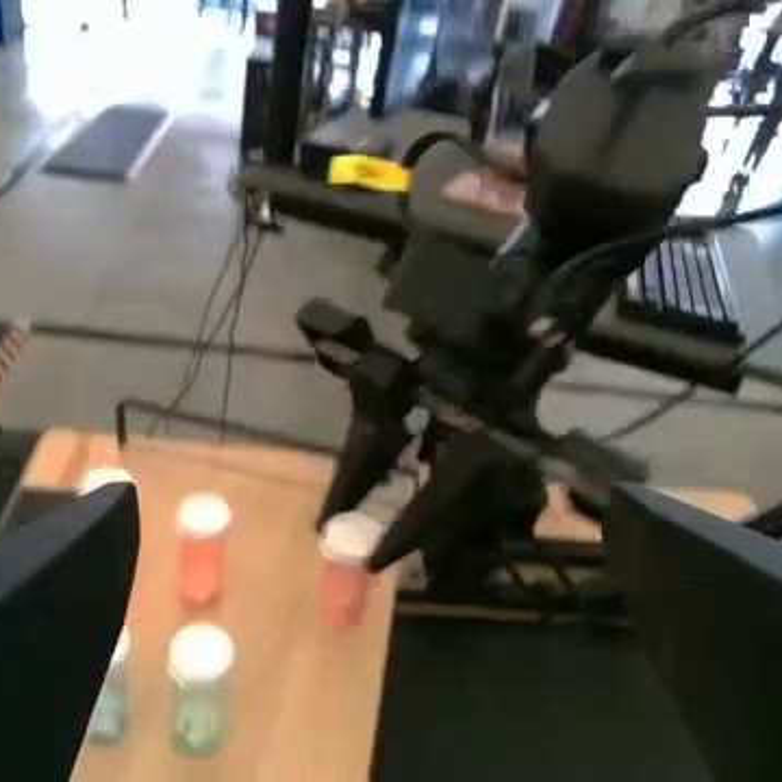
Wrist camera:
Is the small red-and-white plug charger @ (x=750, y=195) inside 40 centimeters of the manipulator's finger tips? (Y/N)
not found
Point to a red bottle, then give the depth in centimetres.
(x=350, y=576), 33 centimeters
